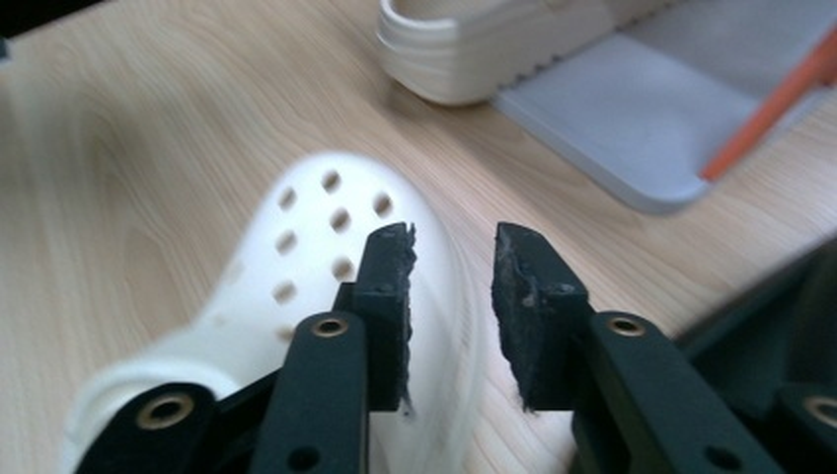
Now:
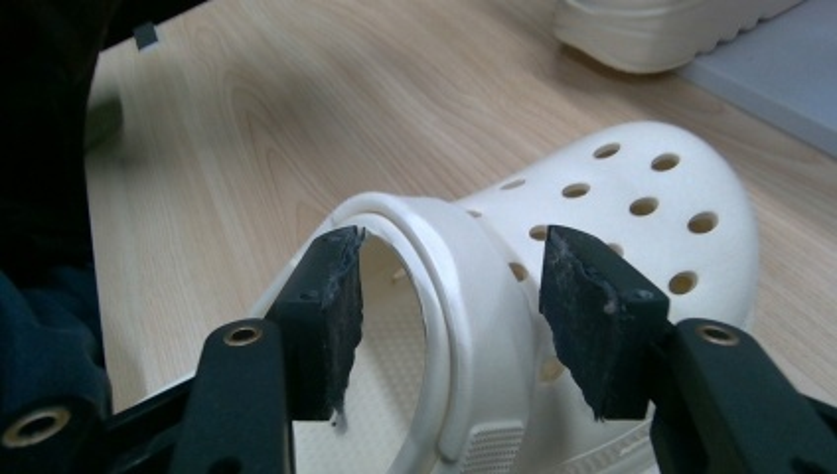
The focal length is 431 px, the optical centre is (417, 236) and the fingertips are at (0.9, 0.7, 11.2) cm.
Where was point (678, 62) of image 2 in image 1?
[477, 95]
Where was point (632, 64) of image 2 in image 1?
[441, 96]
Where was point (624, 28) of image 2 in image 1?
[425, 65]
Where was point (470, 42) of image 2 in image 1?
[318, 69]
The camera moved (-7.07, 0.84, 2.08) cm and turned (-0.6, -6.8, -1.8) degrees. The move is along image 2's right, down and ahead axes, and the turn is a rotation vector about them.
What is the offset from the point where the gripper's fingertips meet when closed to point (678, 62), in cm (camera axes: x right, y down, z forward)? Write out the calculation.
Same point in image 1: (477, 95)
Lens distortion: small
Corrected for the turn = (477, 95) rotated by (0.6, 6.8, 1.8) degrees = (535, 89)
Parallax in x = 535 − 678 = -143 px
Pixels from centre = 535 − 417 = 118 px
Depth = (focal length × move right − pixels from centre × move ahead) ÷ parallax = (431 × (-7.07) − 118 × 2.08) ÷ (-143) = (-3047.17 − 245.44) ÷ (-143) = -3292.61 ÷ (-143) = 23.0 cm
Right of the camera ≈ 14.0 cm
Down from the camera ≈ -9.5 cm
Offset = (right, down, depth) − fingertips = (14.0, -9.5, 23.0) − (0.9, 0.7, 11.2) = (13.1, -10.2, 11.8) cm
Would closing now pinch that exact spot? no
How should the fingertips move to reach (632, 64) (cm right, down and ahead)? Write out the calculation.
Same point in image 1: (441, 96)
Lens distortion: small
Corrected for the turn = (441, 96) rotated by (0.6, 6.8, 1.8) degrees = (498, 91)
Parallax in x = 498 − 632 = -134 px
Pixels from centre = 498 − 417 = 81 px
Depth = (focal length × move right − pixels from centre × move ahead) ÷ parallax = (431 × (-7.07) − 81 × 2.08) ÷ (-134) = (-3047.17 − 168.48) ÷ (-134) = -3215.65 ÷ (-134) = 24.0 cm
Right of the camera ≈ 12.1 cm
Down from the camera ≈ -9.7 cm
Offset = (right, down, depth) − fingertips = (12.1, -9.7, 24.0) − (0.9, 0.7, 11.2) = (11.2, -10.4, 12.8) cm
Would closing now pinch that exact spot? no
